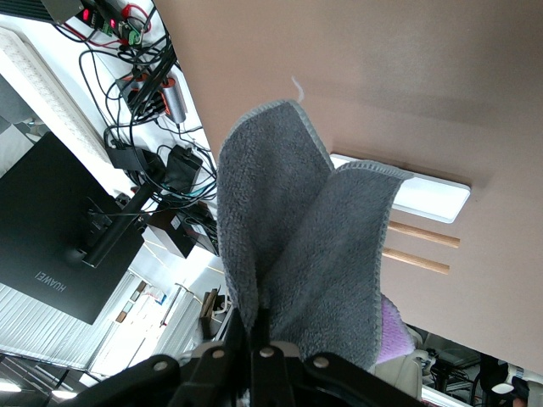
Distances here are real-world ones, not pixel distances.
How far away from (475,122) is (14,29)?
0.925 meters

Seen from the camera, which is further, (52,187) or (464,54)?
(52,187)

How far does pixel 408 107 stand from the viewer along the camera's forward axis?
0.454 meters

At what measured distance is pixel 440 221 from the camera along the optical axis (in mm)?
602

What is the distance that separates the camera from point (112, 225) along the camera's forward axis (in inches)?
36.09

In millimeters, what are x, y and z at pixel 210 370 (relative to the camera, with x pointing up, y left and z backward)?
(-54, 20, -106)

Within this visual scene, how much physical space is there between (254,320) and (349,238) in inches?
3.12

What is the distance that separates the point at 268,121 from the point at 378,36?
0.921 ft

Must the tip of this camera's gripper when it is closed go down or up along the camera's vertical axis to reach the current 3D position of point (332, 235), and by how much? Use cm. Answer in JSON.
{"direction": "up", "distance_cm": 4.2}

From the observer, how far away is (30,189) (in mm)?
726

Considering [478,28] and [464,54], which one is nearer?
[478,28]

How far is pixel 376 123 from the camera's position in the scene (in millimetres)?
500

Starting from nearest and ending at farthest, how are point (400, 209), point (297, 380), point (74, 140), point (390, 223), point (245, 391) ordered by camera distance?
point (297, 380)
point (245, 391)
point (400, 209)
point (390, 223)
point (74, 140)

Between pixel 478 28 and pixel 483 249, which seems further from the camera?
pixel 483 249

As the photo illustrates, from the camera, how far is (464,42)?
1.184 feet

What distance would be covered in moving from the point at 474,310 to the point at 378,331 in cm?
80.2

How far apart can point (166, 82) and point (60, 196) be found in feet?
1.368

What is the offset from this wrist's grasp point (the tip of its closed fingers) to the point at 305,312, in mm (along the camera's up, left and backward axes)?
(2, -28, -11)

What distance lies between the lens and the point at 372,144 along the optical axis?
0.536m

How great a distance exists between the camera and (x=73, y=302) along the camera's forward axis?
89.8 cm

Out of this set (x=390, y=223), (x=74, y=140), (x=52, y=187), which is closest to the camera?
(x=390, y=223)

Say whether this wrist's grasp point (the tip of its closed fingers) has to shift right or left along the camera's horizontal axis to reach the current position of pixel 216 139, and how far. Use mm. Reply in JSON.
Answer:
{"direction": "left", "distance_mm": 115}

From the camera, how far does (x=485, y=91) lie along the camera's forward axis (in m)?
0.391

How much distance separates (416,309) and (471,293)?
23.0 centimetres

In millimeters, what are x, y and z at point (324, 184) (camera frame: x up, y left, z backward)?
(13, -33, -215)

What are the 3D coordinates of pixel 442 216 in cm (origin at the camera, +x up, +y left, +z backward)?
(-2.1, -29.9, -57.8)

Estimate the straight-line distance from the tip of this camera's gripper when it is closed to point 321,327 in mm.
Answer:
38
